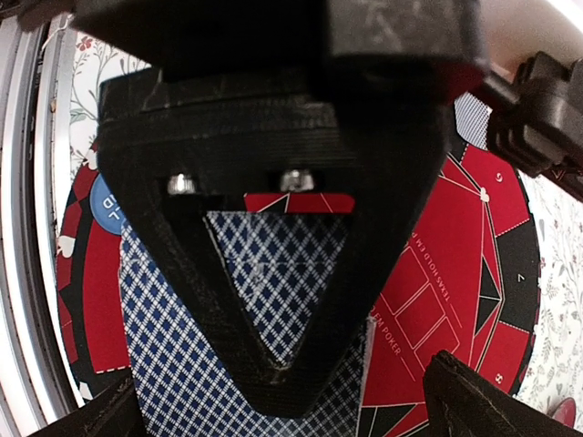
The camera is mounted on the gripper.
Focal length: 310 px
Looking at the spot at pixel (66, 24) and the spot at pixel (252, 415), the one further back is the spot at pixel (66, 24).
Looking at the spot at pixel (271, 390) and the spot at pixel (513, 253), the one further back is the spot at pixel (513, 253).
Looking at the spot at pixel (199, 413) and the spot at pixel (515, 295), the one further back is the spot at pixel (515, 295).
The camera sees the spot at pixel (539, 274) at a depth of 0.301 meters.
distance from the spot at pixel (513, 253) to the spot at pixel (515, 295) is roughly 0.047 meters
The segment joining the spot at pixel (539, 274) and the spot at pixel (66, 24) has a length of 0.590 meters.
